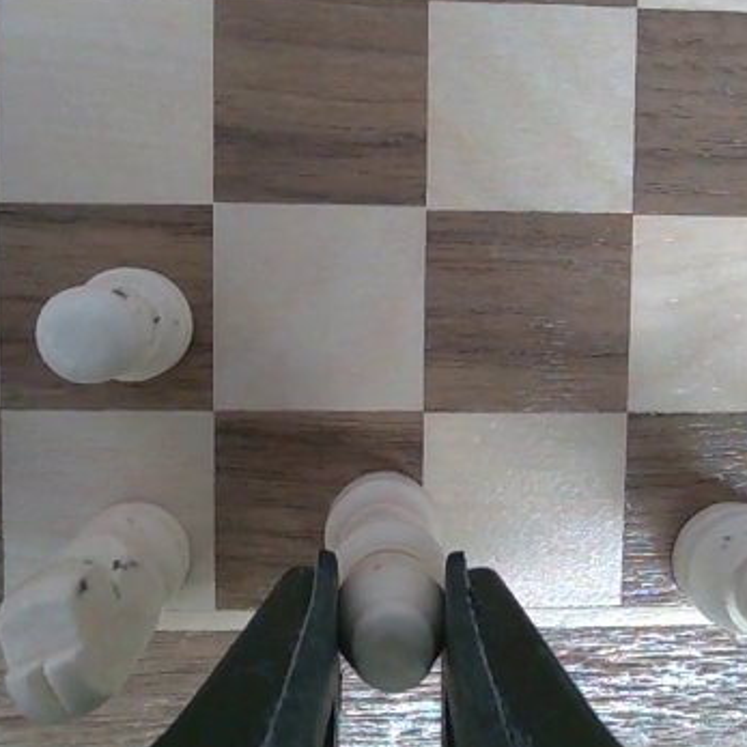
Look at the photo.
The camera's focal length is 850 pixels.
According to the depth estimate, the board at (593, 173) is 124 mm from the camera.
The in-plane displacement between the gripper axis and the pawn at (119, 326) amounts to 32 mm left and 28 mm up.
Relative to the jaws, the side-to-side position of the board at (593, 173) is 29 mm right.
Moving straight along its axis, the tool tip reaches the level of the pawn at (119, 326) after 15 mm.
